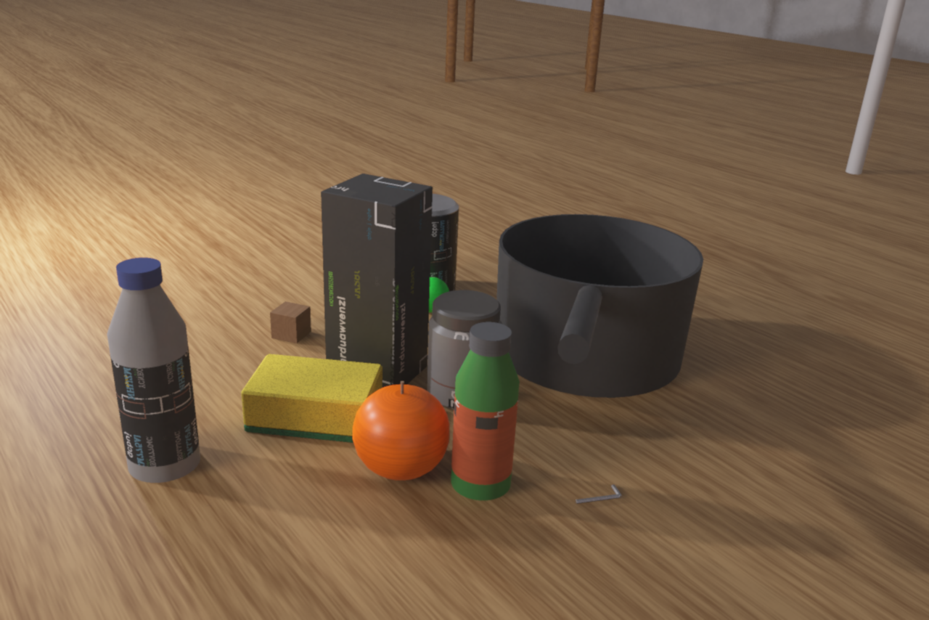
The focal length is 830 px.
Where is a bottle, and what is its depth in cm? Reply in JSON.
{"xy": [152, 376], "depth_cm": 59.7}
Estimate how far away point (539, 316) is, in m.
0.766
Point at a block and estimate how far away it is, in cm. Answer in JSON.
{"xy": [290, 321], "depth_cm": 84.1}
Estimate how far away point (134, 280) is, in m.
0.576
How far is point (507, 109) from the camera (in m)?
1.953
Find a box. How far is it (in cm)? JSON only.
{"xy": [377, 274], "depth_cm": 71.8}
